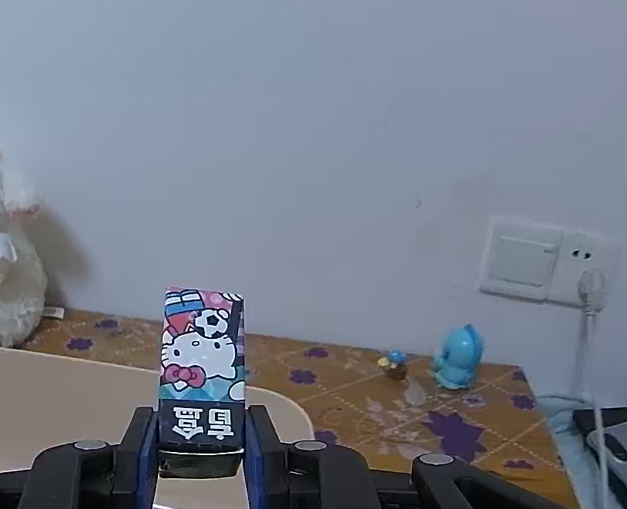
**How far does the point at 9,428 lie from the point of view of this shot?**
14.8 inches.

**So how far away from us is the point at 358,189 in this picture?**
24.4 inches.

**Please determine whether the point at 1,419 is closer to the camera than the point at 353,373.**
Yes.

